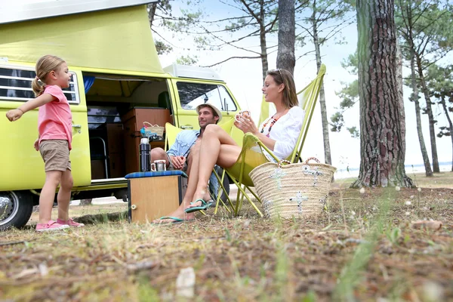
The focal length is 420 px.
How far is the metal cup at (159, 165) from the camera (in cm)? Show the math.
Opposite edges: (150, 165), (166, 165)
Real span ≈ 11.9 cm
Span in the image = 166 - 150 = 16 px
Depth = focal length * real span / span in the image = 420 * 11.9 / 16 = 312.4 cm
